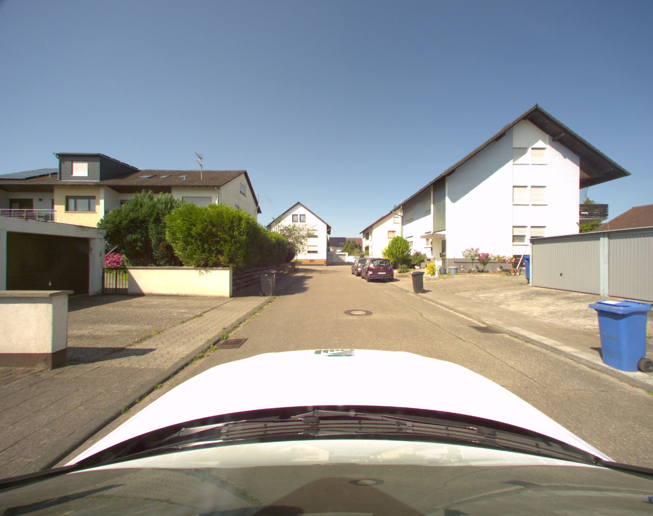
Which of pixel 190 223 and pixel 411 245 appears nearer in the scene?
pixel 190 223

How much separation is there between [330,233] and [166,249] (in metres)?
45.5

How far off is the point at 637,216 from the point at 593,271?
96.5 feet

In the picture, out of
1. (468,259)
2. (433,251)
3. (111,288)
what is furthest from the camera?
(433,251)

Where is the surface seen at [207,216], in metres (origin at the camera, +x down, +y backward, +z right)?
(-1.44, -8.81, -4.47)

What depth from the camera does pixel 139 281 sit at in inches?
365

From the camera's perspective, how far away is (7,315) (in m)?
3.32

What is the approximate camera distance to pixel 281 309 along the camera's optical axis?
740 cm

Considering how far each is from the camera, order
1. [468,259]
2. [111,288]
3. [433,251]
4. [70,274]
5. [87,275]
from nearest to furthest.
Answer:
[70,274] < [87,275] < [111,288] < [468,259] < [433,251]

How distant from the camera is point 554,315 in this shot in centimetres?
642

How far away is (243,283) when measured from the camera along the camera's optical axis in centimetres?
1087

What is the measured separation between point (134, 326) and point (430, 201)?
21271 mm

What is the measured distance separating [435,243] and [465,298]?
36.3ft

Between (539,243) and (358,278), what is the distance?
447 inches

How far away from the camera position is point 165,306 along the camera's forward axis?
24.3 feet

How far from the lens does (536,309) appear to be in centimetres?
714

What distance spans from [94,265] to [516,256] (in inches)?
902

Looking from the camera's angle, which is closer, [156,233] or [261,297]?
[261,297]

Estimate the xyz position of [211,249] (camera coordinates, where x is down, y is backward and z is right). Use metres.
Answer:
(-0.26, -9.22, -4.52)

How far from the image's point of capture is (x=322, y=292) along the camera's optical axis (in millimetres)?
10915

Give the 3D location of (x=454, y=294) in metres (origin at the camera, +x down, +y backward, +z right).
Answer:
(1.56, -10.29, 5.20)

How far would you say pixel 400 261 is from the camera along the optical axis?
21231 millimetres

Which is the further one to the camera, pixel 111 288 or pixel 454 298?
pixel 111 288
